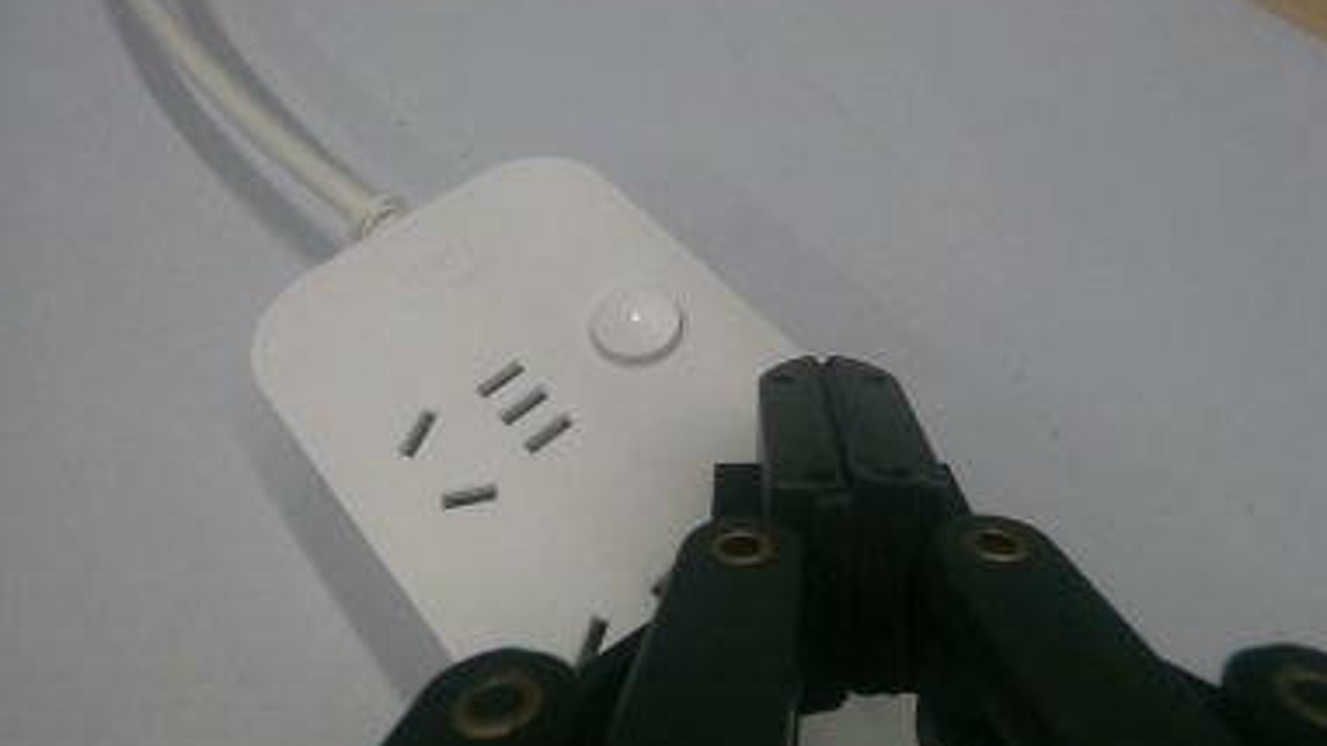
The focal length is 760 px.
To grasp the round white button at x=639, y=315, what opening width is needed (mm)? 14
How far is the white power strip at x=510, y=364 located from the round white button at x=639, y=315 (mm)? 22
